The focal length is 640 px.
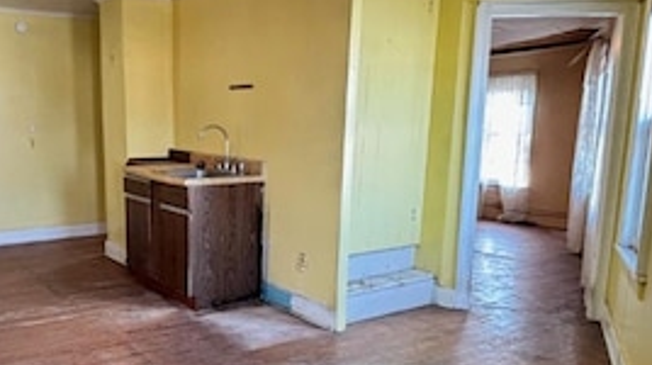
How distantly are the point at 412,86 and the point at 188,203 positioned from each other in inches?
67.4

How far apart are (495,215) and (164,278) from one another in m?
5.48

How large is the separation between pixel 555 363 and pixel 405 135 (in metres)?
1.73

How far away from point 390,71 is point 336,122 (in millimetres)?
666

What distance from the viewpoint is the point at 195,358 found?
3411mm

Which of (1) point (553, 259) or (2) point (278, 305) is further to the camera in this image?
(1) point (553, 259)

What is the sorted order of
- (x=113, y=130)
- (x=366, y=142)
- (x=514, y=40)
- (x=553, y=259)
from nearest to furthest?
1. (x=366, y=142)
2. (x=113, y=130)
3. (x=553, y=259)
4. (x=514, y=40)

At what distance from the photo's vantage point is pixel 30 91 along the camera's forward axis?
6.01m

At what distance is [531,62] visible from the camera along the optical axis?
8.61 meters

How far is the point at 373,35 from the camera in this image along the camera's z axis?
423 centimetres

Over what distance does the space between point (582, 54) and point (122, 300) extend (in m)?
6.20

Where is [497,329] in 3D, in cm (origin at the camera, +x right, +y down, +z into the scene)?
(107, 96, 422)

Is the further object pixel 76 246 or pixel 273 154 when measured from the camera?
pixel 76 246

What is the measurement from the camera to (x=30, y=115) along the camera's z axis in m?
6.03

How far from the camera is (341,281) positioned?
3999 mm

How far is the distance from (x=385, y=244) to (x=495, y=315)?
0.88m

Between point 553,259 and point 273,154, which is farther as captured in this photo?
point 553,259

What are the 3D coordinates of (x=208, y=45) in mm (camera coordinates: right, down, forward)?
(-953, -1065, 5018)

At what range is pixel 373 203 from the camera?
4.42 meters

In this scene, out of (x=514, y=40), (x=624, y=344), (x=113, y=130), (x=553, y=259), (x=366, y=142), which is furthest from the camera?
(x=514, y=40)

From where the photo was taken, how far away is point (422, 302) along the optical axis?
461 cm

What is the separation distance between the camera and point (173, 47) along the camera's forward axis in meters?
5.41

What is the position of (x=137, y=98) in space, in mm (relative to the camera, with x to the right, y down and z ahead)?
(-1607, -695, 5274)
